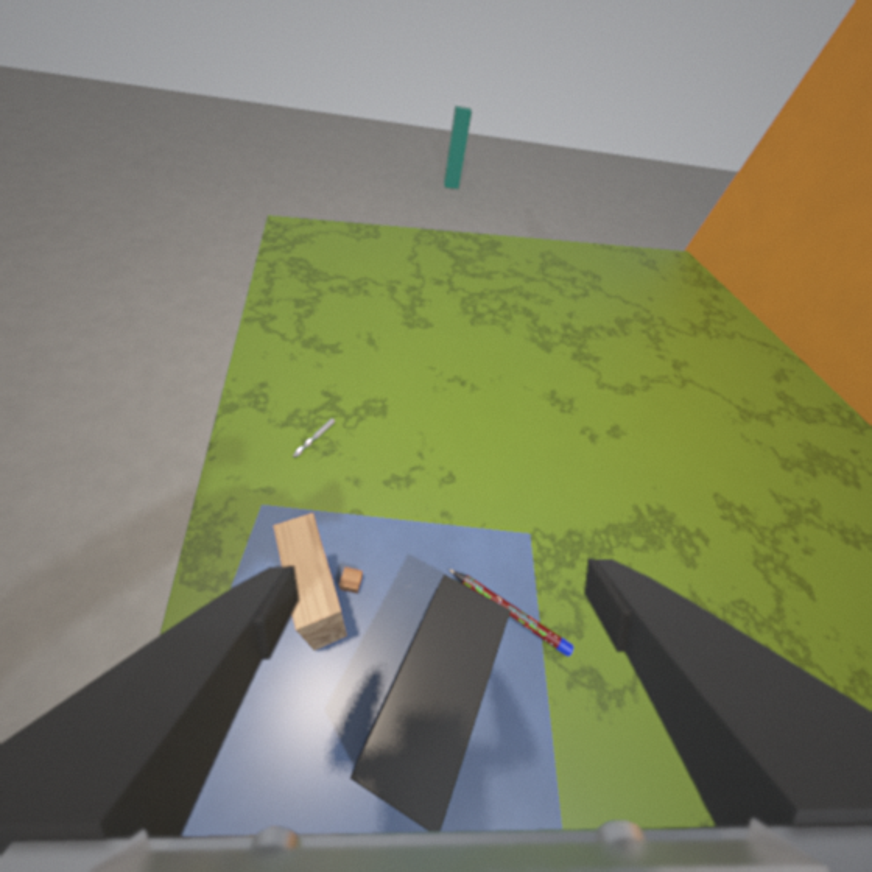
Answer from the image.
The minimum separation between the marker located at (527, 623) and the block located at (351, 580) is 8 centimeters.
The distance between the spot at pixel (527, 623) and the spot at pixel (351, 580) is 17 centimeters.
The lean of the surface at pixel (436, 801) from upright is 90°.
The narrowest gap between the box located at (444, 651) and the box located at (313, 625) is 5 centimeters.
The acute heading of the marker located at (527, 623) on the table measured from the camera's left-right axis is 32°.
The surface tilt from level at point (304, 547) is 0°.
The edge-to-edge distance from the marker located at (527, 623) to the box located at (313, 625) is 11 centimeters.
